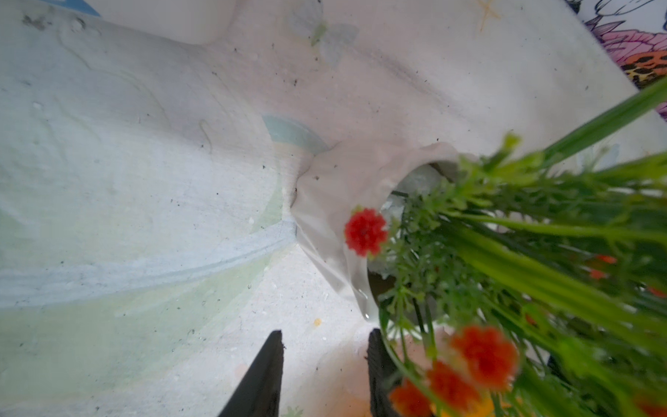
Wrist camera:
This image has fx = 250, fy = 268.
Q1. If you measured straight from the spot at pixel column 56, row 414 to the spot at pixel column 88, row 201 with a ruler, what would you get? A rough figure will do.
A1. 11 cm

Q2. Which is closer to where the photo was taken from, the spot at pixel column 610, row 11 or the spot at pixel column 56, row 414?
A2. The spot at pixel column 56, row 414

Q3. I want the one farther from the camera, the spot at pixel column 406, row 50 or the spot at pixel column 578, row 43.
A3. The spot at pixel column 578, row 43

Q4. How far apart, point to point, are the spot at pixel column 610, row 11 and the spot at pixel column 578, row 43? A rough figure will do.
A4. 4 cm

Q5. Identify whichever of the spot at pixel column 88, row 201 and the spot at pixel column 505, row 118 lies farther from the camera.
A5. The spot at pixel column 505, row 118

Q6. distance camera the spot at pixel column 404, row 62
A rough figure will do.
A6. 18 cm

